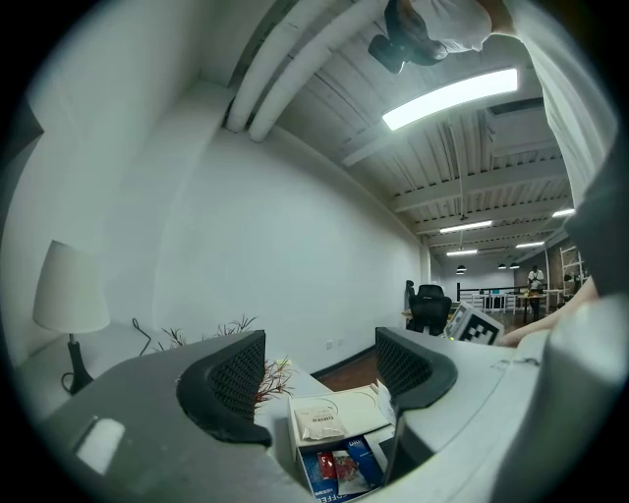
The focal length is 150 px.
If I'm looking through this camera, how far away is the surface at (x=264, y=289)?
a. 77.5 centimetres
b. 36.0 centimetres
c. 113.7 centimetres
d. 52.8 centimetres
c
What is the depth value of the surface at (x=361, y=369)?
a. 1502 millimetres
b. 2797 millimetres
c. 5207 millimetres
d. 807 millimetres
a
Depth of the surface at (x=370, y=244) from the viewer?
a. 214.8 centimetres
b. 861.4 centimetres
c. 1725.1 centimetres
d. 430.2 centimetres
a
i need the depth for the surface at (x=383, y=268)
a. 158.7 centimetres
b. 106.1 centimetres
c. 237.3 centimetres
c
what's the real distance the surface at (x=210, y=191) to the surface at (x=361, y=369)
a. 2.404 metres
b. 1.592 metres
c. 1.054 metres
a
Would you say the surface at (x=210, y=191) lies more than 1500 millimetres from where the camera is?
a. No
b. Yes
a
